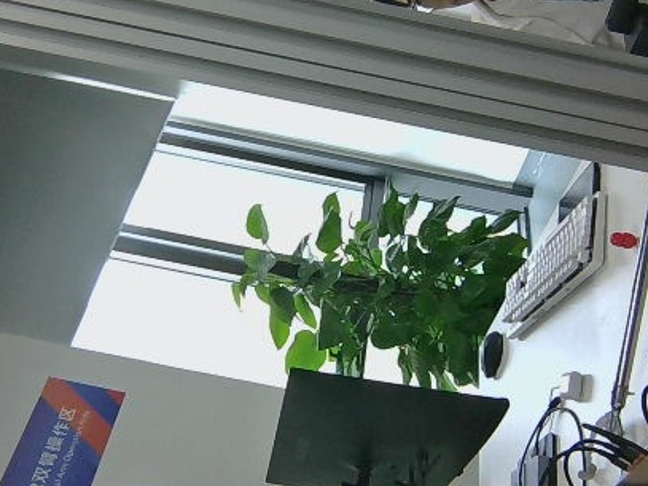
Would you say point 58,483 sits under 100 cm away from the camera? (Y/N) N.
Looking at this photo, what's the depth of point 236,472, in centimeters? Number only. 268.3
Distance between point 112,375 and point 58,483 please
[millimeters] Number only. 453
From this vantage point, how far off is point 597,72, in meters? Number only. 0.407
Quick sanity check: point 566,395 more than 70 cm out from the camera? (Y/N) Y.
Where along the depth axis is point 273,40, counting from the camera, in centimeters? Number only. 41.2
